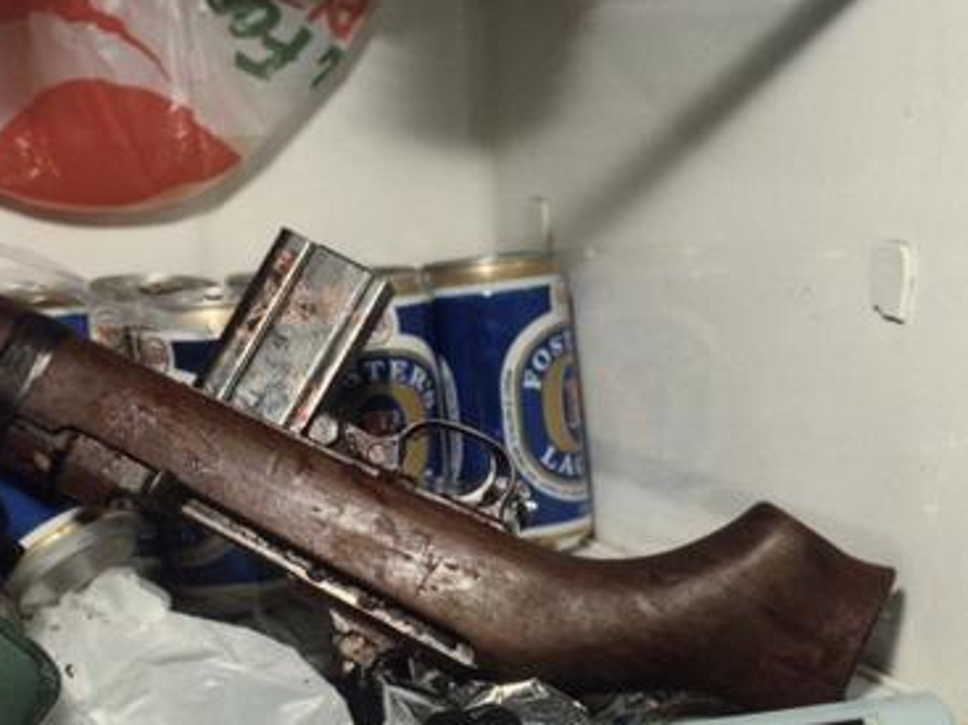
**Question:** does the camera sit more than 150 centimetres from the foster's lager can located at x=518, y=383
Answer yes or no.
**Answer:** No

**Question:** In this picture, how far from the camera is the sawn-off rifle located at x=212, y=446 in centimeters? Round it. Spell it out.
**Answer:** One hundred four centimetres

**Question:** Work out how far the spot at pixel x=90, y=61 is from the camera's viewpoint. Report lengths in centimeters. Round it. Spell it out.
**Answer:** One hundred twenty-three centimetres

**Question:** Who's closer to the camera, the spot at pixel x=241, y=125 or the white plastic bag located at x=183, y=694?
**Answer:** The white plastic bag located at x=183, y=694

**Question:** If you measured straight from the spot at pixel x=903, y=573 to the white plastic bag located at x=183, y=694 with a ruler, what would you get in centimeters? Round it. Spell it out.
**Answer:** Twenty-seven centimetres

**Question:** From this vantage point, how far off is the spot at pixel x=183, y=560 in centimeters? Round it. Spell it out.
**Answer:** One hundred fourteen centimetres

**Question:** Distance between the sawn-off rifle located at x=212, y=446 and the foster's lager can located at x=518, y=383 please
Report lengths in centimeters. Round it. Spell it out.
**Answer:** Twenty centimetres

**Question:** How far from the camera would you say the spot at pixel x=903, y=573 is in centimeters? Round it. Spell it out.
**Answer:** One hundred two centimetres

